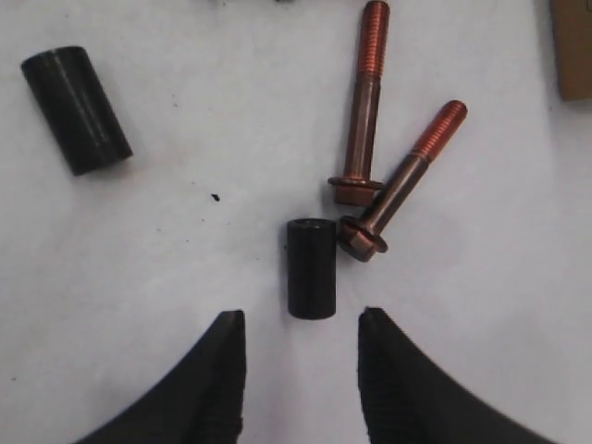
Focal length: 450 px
Input: Depth to the spot at column 105, row 127, please.
1) 13.6 cm
2) 26.4 cm
3) 99.6 cm
4) 51.3 cm
Output: 1)
Input: Of the spot at column 577, row 277 and the spot at column 189, row 41, which lies nearer to the camera?
1) the spot at column 189, row 41
2) the spot at column 577, row 277
Output: 1)
Input: distance the spot at column 122, row 314 and the spot at column 189, row 41
1) 9.7 cm
2) 5.2 cm
3) 2.7 cm
Output: 1)
Input: what depth is the spot at column 536, row 384 at
1) 40.3 cm
2) 13.9 cm
3) 23.6 cm
4) 8.1 cm
Output: 3)
Input: Which is the more faraway one, the spot at column 122, row 314 or the spot at column 416, row 149?
1) the spot at column 122, row 314
2) the spot at column 416, row 149
Output: 2)
Input: quick q: the spot at column 351, row 35 under 10 cm from the cam?
1) No
2) Yes
Output: 1)
